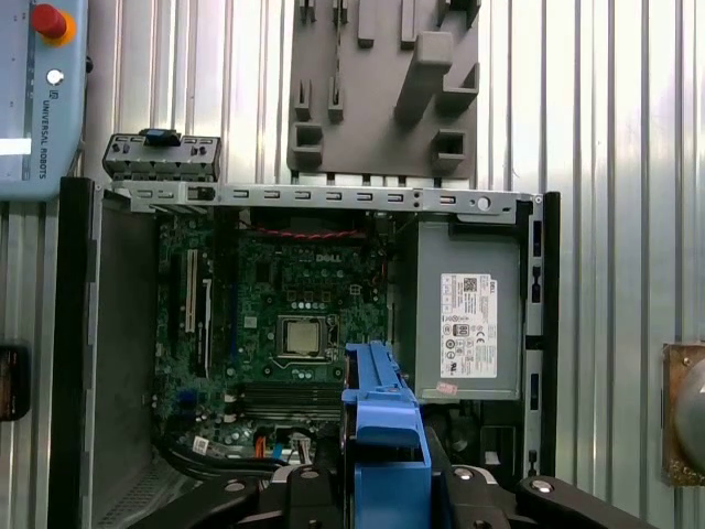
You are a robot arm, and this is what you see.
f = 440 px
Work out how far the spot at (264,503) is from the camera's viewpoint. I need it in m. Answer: Roughly 0.102 m from the viewpoint.
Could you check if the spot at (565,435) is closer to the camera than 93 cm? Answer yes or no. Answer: yes
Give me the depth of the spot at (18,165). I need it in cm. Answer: Roughly 43.8 cm.
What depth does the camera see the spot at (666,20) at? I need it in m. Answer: It's about 0.500 m away.
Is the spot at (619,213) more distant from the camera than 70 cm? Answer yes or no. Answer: no
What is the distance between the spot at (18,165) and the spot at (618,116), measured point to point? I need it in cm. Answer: They're about 65.2 cm apart.
